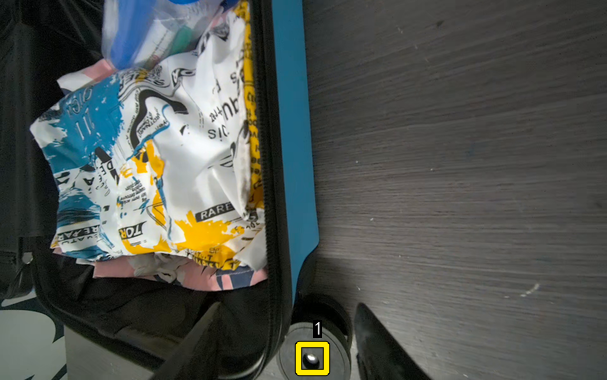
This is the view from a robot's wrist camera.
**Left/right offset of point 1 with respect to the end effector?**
right: 17 mm

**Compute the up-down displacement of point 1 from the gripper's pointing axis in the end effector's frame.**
down: 92 mm

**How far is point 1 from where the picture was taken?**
162 mm

